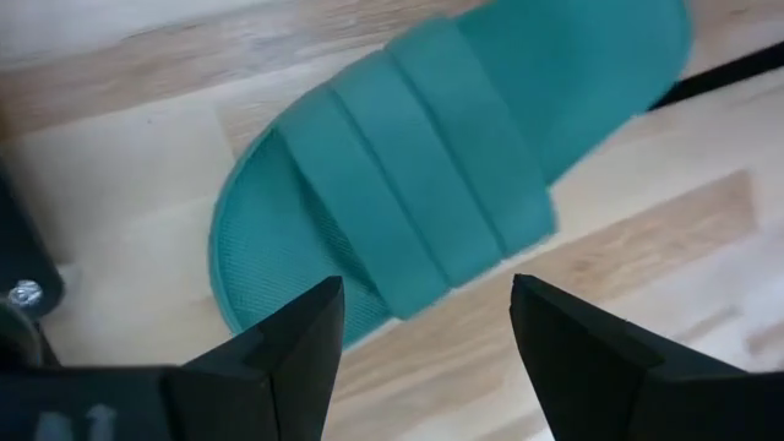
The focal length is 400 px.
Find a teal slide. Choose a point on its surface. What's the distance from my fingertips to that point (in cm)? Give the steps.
Where the fingertips would meet: pixel (431, 293), depth ≈ 11.0 cm
Teal slide: pixel (385, 194), depth ≈ 15.8 cm
Forward = object depth - fingertip depth = 15.8 - 11.0 = 4.8 cm
Right of the fingertips ≈ -1.4 cm
Down from the fingertips ≈ -3.1 cm
Straight-line distance = √(forward² + right² + down²) = √(4.8² + (-1.4)² + (-3.1)²) = 5.9 cm
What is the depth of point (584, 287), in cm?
24.9
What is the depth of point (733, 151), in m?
0.26
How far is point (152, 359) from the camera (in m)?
0.19
